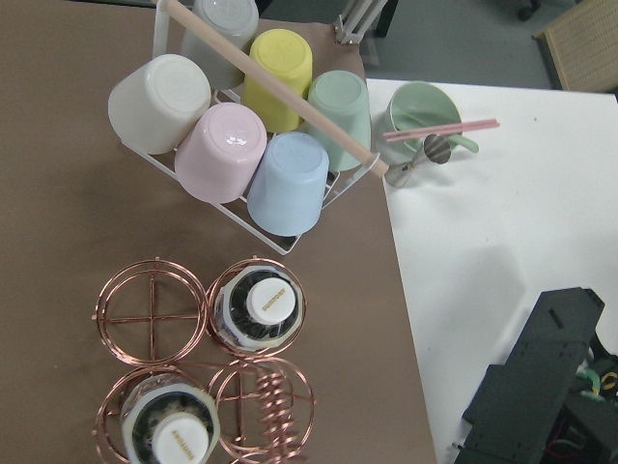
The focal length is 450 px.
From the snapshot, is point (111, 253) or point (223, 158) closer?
point (223, 158)

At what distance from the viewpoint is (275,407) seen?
490 mm

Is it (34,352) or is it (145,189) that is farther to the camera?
(145,189)

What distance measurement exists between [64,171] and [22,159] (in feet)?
0.13

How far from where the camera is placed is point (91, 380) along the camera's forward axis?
0.44 meters

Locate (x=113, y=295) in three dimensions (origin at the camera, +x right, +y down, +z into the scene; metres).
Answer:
(-0.202, 0.062, 0.463)

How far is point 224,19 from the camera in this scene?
0.39 m

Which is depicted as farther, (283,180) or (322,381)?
(322,381)

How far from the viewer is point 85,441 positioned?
0.42 m

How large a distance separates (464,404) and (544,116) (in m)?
0.59

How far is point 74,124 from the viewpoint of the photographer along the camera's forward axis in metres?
0.49

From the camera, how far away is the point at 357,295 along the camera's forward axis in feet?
1.82

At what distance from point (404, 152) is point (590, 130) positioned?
1.572 ft

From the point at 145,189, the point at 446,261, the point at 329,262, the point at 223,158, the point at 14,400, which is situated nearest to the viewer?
the point at 223,158

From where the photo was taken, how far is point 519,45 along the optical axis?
6.634 feet

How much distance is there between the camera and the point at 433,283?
71.7cm

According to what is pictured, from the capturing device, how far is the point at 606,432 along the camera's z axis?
529mm

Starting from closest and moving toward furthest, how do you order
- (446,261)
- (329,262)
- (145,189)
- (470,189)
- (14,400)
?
1. (14,400)
2. (145,189)
3. (329,262)
4. (446,261)
5. (470,189)

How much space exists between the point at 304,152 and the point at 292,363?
0.806ft

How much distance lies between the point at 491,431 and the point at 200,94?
562 mm

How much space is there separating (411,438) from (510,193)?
1.605 ft

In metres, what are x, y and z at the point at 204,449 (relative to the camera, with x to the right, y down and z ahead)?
(-0.076, 0.155, 0.324)

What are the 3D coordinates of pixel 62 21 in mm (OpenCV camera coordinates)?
(-283, -244, 512)
